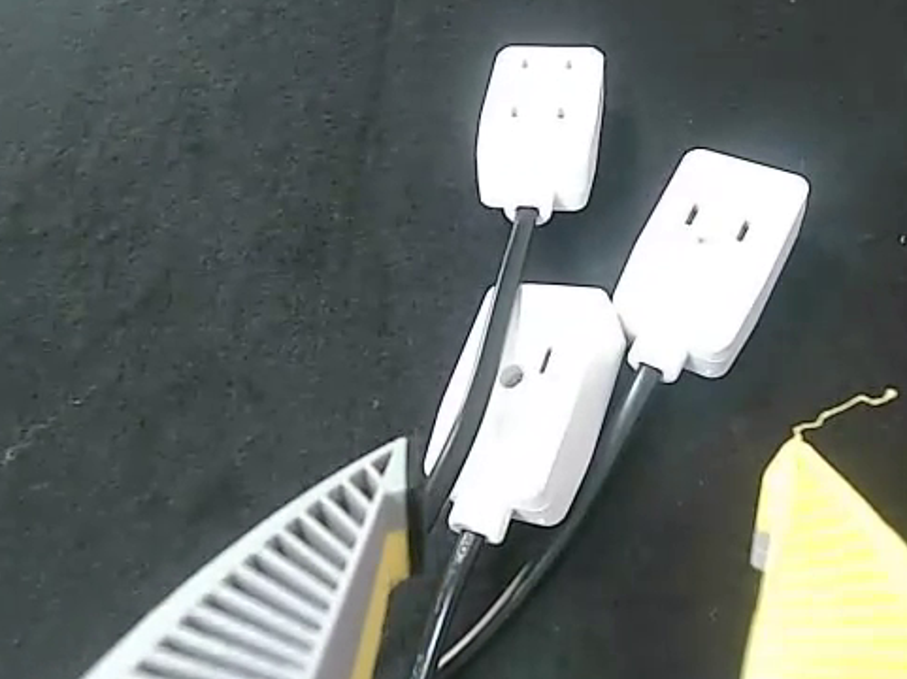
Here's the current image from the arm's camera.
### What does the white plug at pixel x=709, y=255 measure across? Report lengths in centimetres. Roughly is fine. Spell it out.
three centimetres

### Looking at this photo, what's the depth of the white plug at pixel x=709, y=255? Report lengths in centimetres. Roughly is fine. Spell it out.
nineteen centimetres

